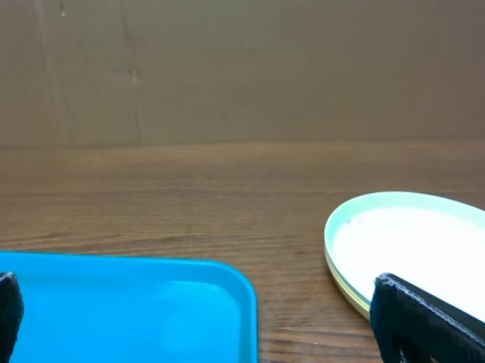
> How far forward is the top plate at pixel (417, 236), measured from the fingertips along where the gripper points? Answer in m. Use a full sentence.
The remaining forward travel before the fingers are even with the top plate at pixel (417, 236) is 0.232m.
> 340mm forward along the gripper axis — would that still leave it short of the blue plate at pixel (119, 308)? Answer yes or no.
No
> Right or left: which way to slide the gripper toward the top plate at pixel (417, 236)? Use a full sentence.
From the hand's current position, the top plate at pixel (417, 236) is to the right.
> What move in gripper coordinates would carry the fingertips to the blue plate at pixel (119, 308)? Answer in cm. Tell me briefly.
It's 6.7cm to the left, 18.2cm down and 16.5cm forward.
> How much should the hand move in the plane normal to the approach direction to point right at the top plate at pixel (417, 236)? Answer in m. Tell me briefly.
Go 0.224m to the right and 0.155m down.
